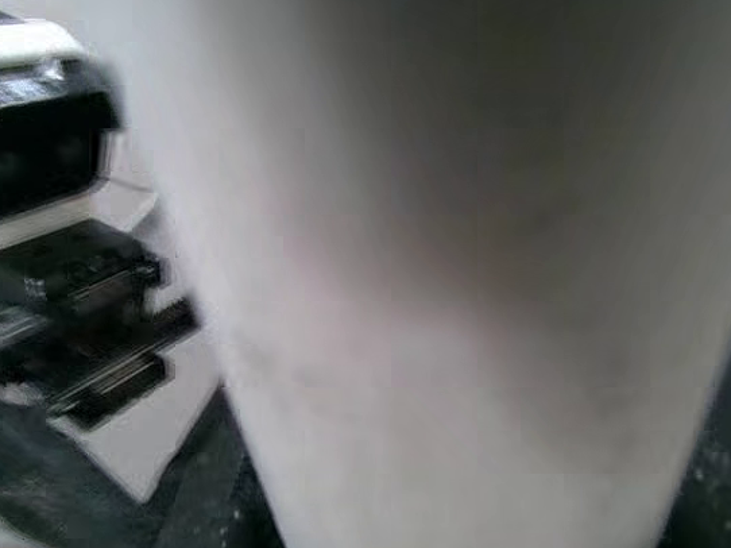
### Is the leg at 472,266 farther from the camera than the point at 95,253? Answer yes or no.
no

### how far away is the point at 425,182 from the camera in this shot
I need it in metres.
approx. 0.039 metres

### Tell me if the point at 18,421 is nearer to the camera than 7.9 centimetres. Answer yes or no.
no

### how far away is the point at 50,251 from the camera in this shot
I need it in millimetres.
approx. 156 millimetres

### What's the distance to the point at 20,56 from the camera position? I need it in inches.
approx. 5.2 inches

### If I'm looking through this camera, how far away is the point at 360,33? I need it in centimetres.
approx. 3.5 centimetres

